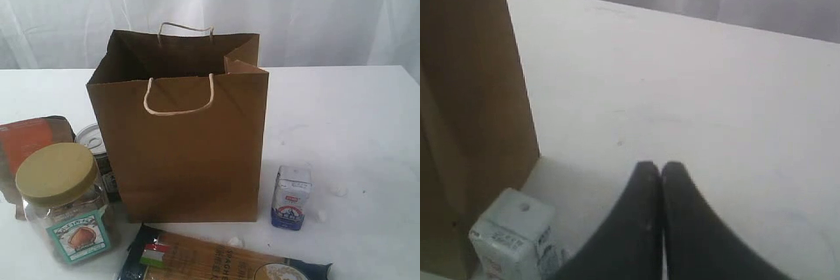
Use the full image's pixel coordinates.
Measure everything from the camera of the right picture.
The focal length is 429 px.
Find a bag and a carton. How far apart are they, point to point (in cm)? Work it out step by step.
Bag: pixel (445, 83), depth ≈ 27.9 cm
Carton: pixel (514, 244), depth ≈ 27.8 cm
Offset across the image ≈ 11.3 cm
Depth offset = 27.9 - 27.8 = 0.1 cm
Total distance = √(offset across the image² + depth offset²) = √(11.3² + 0.1²) = 11.3 cm
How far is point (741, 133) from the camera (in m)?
0.520
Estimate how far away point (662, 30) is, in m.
0.689
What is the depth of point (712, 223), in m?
0.084
